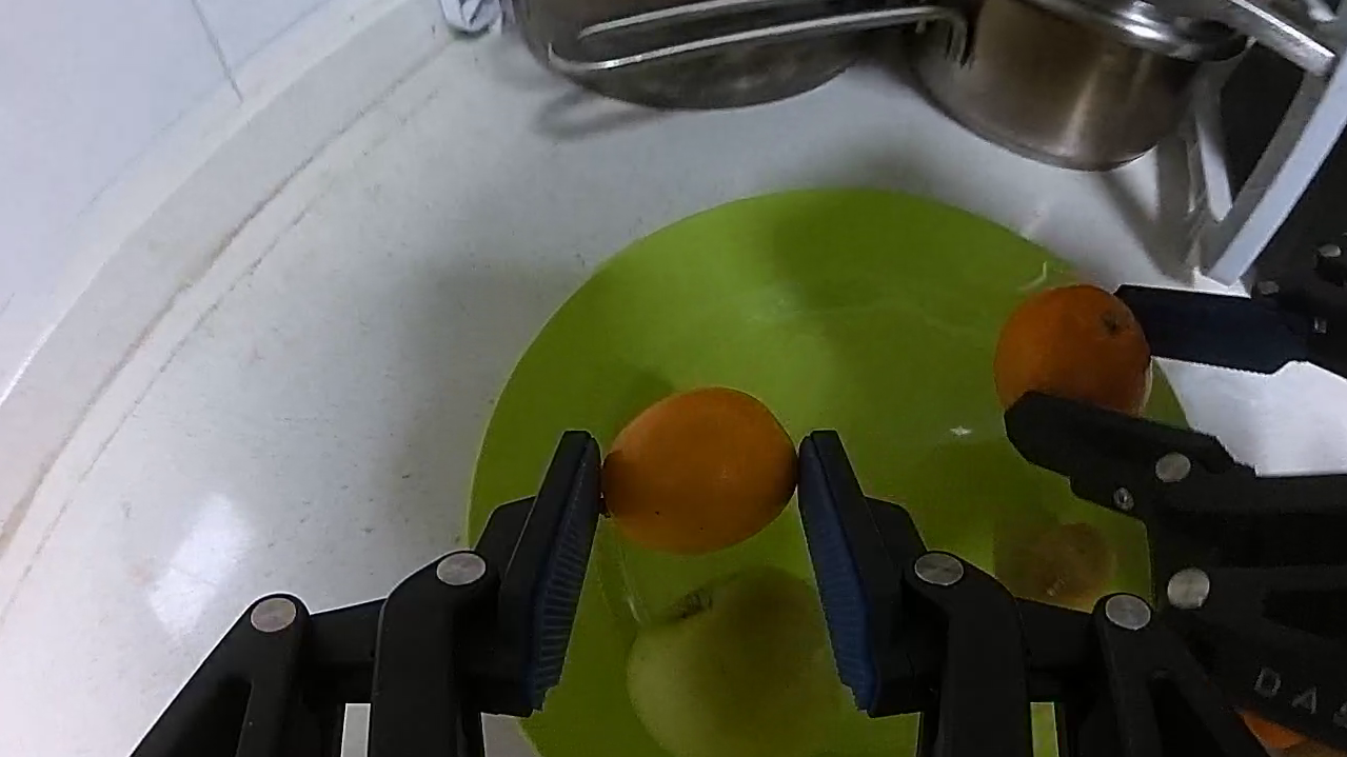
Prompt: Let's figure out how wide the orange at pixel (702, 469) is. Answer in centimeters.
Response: Approximately 3.5cm

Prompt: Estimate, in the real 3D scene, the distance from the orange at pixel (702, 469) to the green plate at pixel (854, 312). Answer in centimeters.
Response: Approximately 12.3cm

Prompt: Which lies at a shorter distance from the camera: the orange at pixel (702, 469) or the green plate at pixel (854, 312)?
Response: The orange

